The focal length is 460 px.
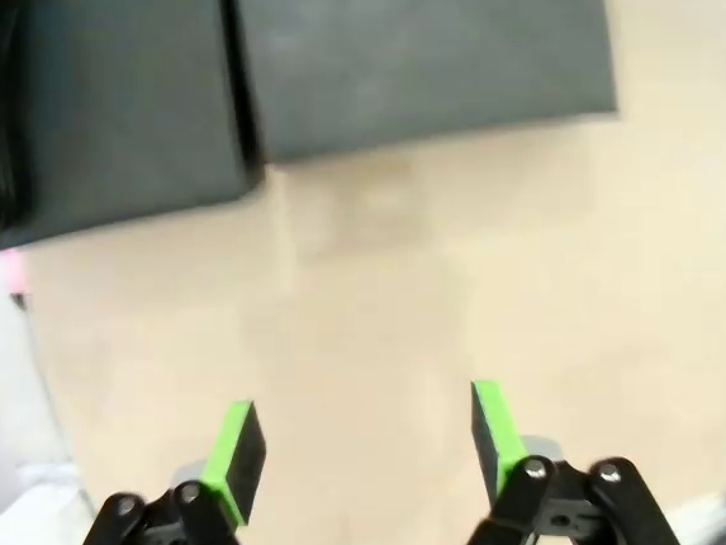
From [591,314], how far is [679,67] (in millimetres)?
223

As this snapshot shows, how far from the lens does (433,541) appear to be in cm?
34.6

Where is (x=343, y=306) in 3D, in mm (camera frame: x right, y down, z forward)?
(-13, 23, 319)

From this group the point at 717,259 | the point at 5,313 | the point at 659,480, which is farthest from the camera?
the point at 5,313

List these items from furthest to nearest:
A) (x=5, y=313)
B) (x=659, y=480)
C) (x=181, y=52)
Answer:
(x=5, y=313) → (x=659, y=480) → (x=181, y=52)

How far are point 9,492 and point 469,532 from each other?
202.1 centimetres

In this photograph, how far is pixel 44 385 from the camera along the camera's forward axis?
1.29m

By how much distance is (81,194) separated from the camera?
0.24 metres

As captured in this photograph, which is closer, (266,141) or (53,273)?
(266,141)

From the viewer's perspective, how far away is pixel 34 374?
1.28 meters

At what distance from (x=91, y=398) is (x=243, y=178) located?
0.24 meters

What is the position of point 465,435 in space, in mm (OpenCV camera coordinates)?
(79, 124, 331)

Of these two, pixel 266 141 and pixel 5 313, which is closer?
pixel 266 141

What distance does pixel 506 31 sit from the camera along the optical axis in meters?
0.22

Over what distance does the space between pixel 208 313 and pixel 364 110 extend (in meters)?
0.18

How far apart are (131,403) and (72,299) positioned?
0.320ft

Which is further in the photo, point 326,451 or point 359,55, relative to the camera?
point 326,451

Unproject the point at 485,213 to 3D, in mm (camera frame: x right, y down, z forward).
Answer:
(85, -41, 309)

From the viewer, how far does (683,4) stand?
0.28 m

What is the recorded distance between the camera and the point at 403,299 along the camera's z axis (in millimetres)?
318

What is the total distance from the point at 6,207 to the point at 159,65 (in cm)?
13.7

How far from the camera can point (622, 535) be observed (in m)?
0.07

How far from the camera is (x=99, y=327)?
0.32 m
